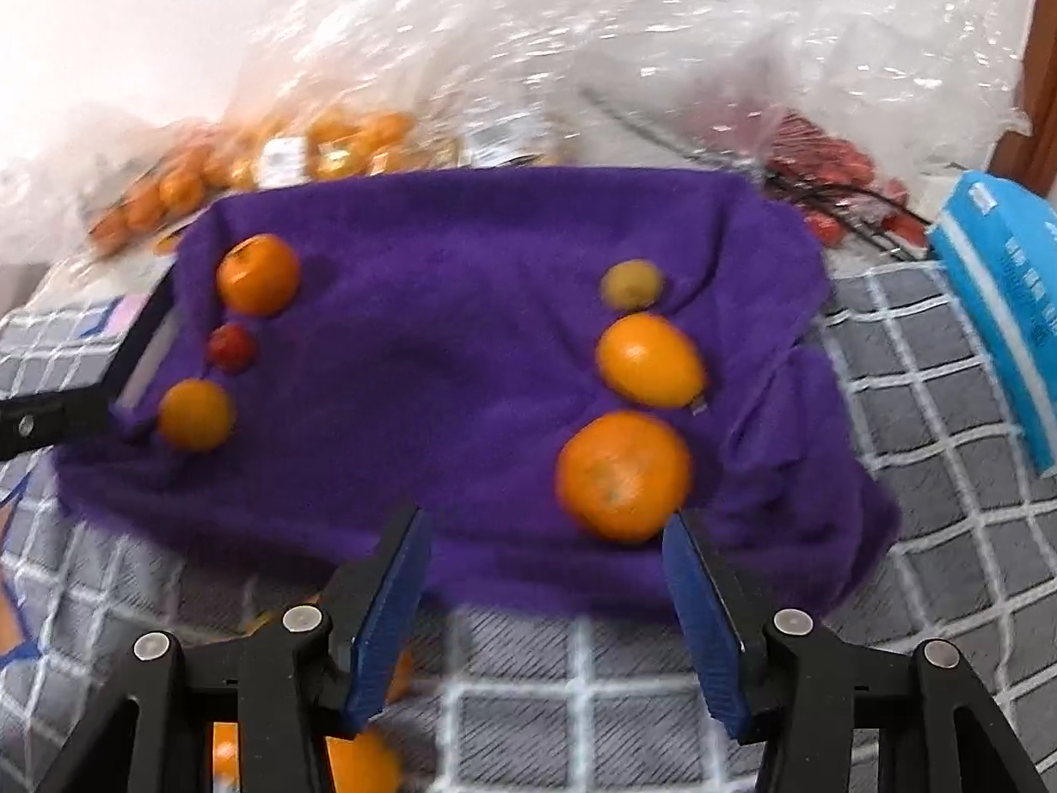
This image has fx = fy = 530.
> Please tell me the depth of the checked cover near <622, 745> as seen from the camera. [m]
approximately 0.136 meters
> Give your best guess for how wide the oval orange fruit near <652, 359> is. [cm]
approximately 4.3 centimeters
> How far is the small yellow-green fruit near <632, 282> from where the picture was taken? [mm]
approximately 226 millimeters
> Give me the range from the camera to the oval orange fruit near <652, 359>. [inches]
approximately 7.6 inches
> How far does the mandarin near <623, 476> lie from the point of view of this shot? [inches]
approximately 6.2 inches
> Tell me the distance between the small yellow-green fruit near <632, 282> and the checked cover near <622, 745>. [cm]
approximately 18.1 centimeters
